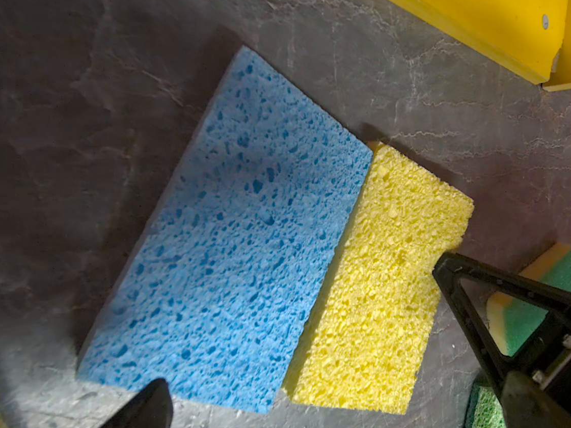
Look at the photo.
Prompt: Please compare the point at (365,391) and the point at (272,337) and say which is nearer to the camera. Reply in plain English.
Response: Of the point at (365,391) and the point at (272,337), the lower depth value goes to the point at (272,337).

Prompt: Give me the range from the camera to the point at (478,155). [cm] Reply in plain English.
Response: Along the camera's viewing axis, the point at (478,155) is 21.9 centimeters out.

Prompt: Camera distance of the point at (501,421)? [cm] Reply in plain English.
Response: From the viewpoint of this photo, the point at (501,421) is 23.6 centimeters away.

